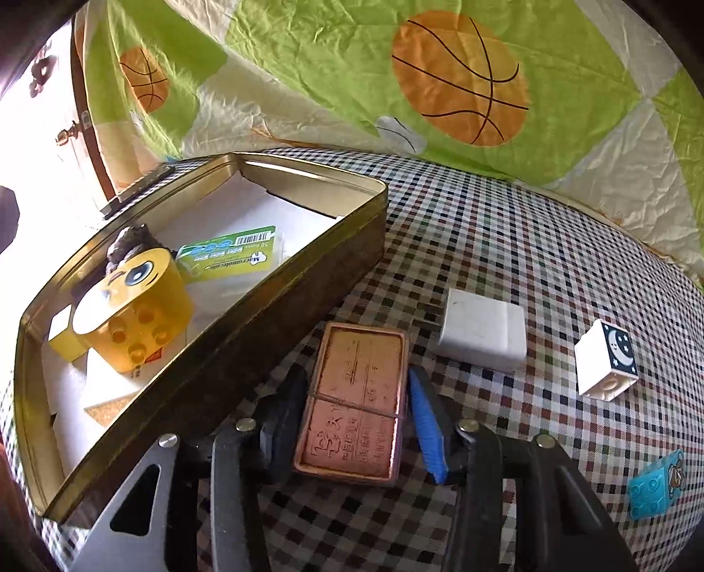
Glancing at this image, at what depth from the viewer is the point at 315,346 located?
14.4cm

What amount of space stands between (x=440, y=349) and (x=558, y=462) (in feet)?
0.278

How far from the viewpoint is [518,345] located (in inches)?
4.61

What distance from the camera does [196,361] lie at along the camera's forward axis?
87 mm

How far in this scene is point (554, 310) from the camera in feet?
0.515

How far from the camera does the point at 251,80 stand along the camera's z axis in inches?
10.27

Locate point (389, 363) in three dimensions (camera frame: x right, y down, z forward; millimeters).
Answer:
(14, 25, 110)

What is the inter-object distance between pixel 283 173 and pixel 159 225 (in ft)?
0.435

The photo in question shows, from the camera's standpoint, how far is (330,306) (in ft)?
0.513

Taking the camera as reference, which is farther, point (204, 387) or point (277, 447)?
point (204, 387)

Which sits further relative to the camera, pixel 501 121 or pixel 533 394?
pixel 501 121

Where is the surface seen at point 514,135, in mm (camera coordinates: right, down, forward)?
(176, -185, 218)

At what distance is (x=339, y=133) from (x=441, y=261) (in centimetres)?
24.8

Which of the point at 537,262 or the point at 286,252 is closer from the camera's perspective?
the point at 286,252

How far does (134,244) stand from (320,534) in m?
0.169

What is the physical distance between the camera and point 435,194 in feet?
0.831

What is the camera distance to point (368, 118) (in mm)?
275
